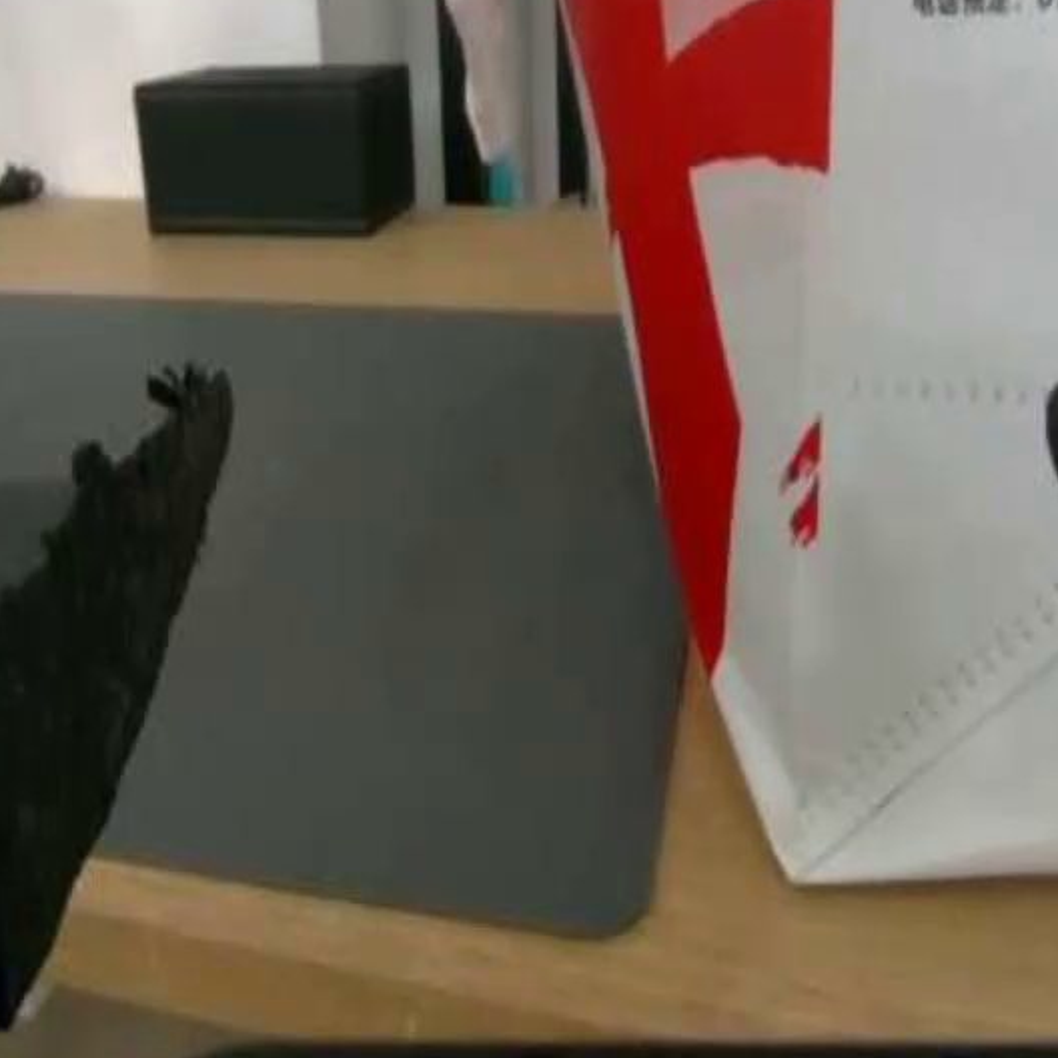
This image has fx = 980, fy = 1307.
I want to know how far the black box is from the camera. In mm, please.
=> 793
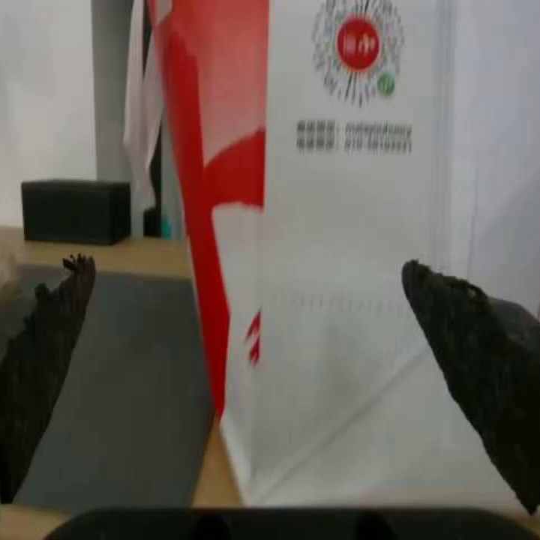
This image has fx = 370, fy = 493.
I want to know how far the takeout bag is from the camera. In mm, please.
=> 215
